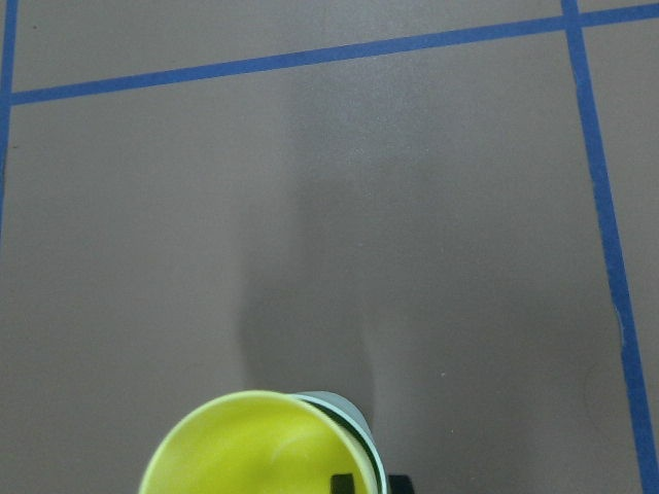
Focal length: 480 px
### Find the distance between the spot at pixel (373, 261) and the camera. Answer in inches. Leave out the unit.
11.7

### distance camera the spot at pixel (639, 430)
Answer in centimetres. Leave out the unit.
26.1

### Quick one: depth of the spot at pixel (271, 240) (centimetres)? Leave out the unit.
30.8

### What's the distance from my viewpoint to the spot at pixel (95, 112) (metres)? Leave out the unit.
0.341

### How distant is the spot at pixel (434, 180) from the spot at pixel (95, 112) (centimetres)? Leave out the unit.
24.4

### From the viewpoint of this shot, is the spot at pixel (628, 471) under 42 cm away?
yes

